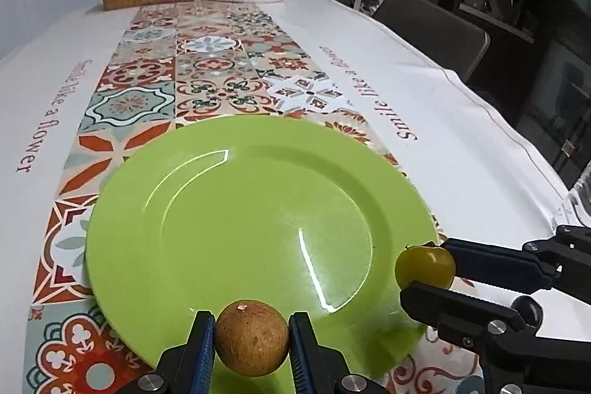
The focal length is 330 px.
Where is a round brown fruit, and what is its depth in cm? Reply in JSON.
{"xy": [251, 337], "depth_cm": 10.4}
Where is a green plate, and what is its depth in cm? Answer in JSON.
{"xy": [256, 217], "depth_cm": 21.2}
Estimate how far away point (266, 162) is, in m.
0.24
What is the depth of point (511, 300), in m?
0.18
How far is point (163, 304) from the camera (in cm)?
16.0
